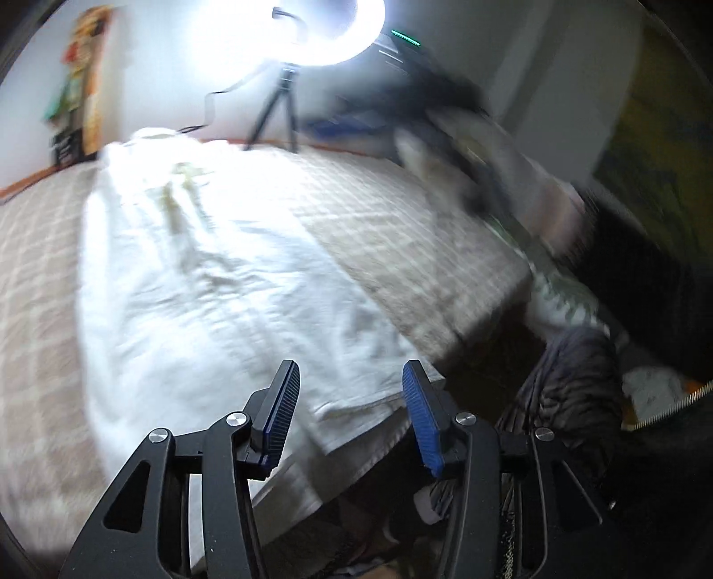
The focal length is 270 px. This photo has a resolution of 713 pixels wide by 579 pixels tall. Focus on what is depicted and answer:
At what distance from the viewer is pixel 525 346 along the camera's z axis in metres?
0.675

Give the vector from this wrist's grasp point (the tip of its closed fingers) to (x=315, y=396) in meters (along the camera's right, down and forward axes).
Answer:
(-0.023, 0.028, 0.031)

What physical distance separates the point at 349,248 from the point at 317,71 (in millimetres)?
580

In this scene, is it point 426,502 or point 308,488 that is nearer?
point 308,488

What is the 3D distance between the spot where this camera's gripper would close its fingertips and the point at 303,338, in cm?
6.8

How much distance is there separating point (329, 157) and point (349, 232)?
14.75 inches

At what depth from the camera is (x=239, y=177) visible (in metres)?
0.353

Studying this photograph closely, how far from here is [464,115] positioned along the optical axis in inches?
7.15

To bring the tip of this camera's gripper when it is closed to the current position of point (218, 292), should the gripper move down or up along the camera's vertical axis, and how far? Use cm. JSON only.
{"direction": "up", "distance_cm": 3.7}

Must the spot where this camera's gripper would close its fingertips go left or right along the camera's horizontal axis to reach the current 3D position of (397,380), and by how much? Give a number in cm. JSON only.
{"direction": "right", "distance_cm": 3.4}

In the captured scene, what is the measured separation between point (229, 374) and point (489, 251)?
53.4cm

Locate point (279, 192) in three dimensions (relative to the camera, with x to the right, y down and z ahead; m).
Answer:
(-0.105, -0.147, 0.366)

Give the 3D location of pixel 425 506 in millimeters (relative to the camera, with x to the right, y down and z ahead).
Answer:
(127, 366, 359)

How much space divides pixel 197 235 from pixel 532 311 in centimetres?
76.4

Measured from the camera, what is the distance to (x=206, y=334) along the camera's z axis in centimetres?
16.2

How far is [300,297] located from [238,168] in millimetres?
303

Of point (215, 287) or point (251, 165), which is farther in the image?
point (251, 165)

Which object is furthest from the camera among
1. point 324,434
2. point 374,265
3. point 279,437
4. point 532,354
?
point 532,354

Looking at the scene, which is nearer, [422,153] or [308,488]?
[308,488]

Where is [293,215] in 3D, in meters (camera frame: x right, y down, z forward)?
(-0.069, -0.093, 0.308)

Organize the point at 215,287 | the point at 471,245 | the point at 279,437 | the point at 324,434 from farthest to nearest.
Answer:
the point at 471,245, the point at 215,287, the point at 324,434, the point at 279,437

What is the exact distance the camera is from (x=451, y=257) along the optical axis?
1.343ft

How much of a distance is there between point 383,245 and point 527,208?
18.3 centimetres

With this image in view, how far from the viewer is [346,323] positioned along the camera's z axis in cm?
21.5

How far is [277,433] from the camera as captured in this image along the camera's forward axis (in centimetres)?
7.8

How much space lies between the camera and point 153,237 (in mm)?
206

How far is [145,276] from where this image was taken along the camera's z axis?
0.176 m
